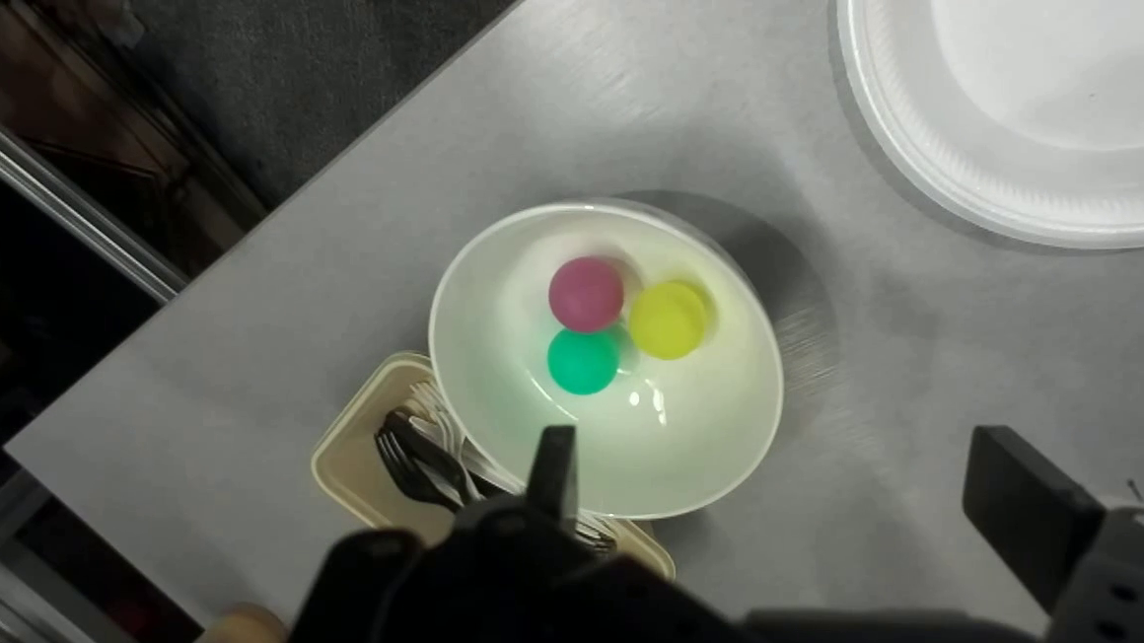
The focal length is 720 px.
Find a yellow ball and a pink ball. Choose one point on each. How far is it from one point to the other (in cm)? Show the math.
Yellow ball: at (667, 312), depth ≈ 36.5 cm
Pink ball: at (588, 289), depth ≈ 37.5 cm
Difference in the image plane ≈ 4.2 cm
Depth difference = 37.5 − 36.5 = 1.0 cm
Straight-line distance = √(difference in the image plane² + depth difference²) = √(4.2² + 1.0²) = 4.3 cm
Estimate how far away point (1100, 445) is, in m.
0.38
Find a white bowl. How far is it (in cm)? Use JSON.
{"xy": [676, 430], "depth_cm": 41.1}
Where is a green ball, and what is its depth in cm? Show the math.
Position in the image: (583, 356)
Opposite edges: (547, 362), (618, 362)
Size in the image = 618 − 547 = 71 px
Real size ≈ 3.8 cm
Depth = focal length × real size / size in the image = 720 × 3.8 / 71 = 38.5 cm
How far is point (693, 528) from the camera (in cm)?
48.2
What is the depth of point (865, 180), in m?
0.34
